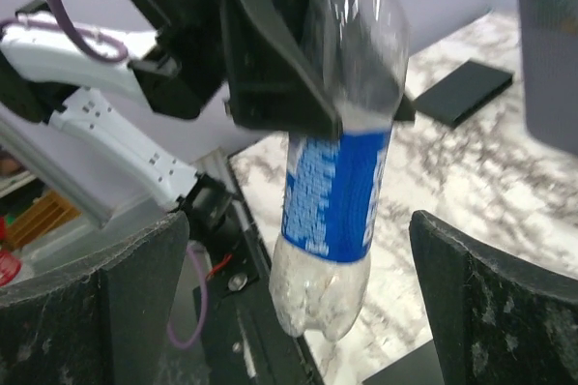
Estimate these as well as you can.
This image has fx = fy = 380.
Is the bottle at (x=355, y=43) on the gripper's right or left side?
Right.

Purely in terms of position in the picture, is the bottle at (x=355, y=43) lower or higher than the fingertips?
Higher.

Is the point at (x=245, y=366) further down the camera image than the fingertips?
Yes.

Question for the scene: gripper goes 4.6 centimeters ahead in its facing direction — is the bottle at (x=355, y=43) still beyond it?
Yes.

